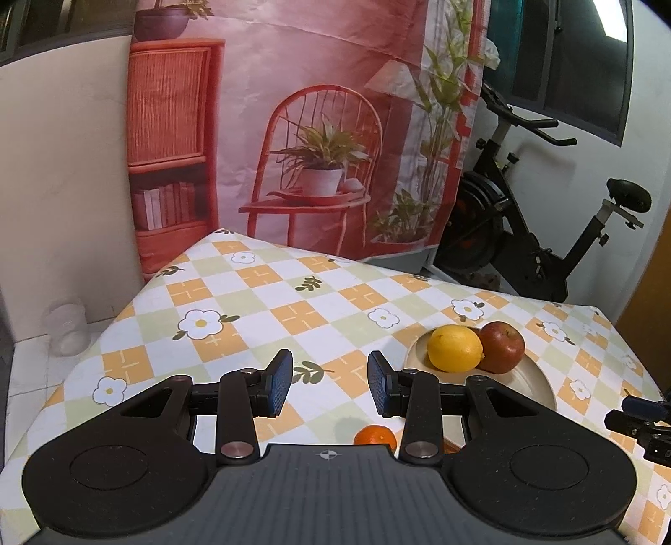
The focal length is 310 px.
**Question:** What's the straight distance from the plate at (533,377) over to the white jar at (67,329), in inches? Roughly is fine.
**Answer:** about 50 in

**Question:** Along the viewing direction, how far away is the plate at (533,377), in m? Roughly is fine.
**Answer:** about 0.32 m

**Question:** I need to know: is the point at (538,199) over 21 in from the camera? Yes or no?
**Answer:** yes

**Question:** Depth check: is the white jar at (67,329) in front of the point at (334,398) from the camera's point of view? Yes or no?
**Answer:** no

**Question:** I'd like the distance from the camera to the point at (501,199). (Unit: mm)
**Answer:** about 1188 mm

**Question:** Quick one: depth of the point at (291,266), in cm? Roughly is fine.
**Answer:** about 51 cm

